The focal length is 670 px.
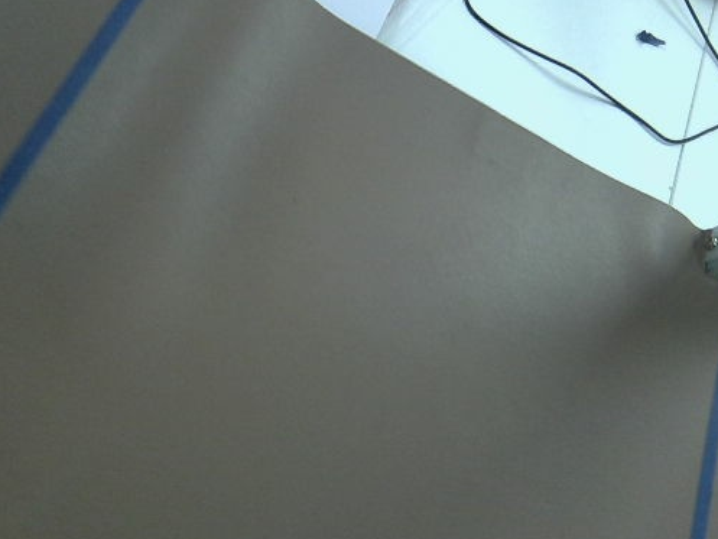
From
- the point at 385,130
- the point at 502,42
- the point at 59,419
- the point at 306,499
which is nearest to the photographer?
the point at 59,419

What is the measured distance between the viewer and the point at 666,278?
0.41m

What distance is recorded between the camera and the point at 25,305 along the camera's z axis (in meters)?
0.30

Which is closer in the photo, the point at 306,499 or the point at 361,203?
the point at 306,499

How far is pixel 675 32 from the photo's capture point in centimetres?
64.3

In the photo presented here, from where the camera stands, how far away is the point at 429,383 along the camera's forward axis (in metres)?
0.35

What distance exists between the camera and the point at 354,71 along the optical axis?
39.0cm

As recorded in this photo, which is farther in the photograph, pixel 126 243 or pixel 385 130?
pixel 385 130

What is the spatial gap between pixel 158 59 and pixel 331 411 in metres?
0.20

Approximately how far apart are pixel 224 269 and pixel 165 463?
0.10 metres

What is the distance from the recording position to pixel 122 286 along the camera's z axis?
316 millimetres

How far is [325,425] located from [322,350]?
0.04m

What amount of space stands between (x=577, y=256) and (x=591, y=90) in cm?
25.1

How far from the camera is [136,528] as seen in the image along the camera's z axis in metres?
0.29

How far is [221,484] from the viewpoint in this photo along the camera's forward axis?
30.4 centimetres

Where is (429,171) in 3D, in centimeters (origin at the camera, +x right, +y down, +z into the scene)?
(4.1, -5.6, 38.6)

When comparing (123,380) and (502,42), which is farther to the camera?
(502,42)

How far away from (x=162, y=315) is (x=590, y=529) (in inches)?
9.66

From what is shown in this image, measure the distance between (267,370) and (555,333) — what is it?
0.17m

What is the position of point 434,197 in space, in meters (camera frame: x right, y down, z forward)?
(0.043, -0.041, 0.382)

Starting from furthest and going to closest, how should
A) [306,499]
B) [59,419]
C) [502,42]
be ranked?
[502,42] → [306,499] → [59,419]

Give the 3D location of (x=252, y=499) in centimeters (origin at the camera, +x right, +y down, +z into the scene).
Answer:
(-4.9, 10.5, 30.6)

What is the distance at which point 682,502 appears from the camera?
0.37 metres
